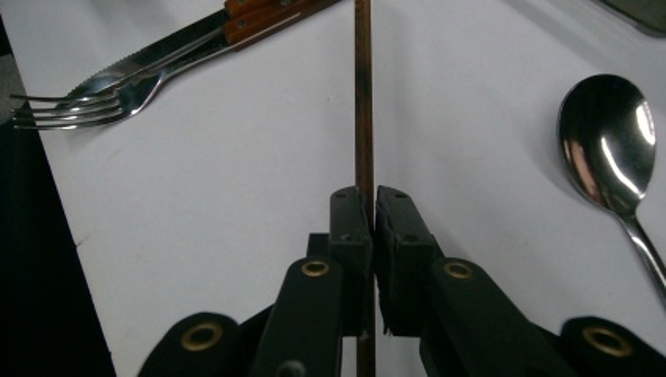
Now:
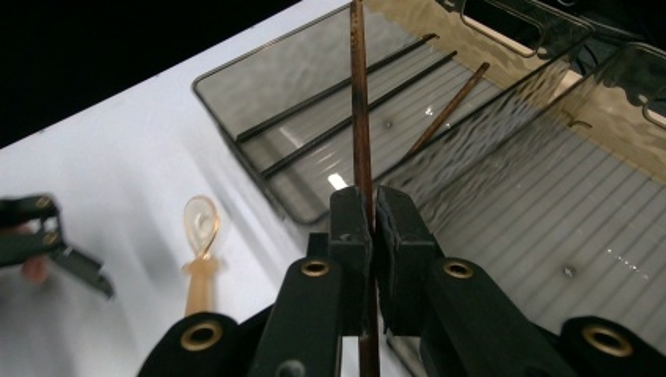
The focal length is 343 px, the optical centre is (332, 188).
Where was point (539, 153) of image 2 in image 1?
out of view
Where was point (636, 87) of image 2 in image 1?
out of view
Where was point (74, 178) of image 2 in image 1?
out of view
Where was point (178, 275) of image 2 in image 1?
out of view
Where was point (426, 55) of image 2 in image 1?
out of view
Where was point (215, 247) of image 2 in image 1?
out of view
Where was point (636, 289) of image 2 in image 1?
out of view
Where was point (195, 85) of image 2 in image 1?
out of view
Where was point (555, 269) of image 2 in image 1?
out of view
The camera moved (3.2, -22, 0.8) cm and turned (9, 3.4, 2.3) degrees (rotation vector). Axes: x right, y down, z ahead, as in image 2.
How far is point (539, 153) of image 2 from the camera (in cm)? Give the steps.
Same point in image 1: out of view, so can't triangulate
Depth by eye ≈ 28.0 cm
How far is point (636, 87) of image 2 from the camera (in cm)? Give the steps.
Same point in image 1: out of view, so can't triangulate
Depth by eye ≈ 24.8 cm
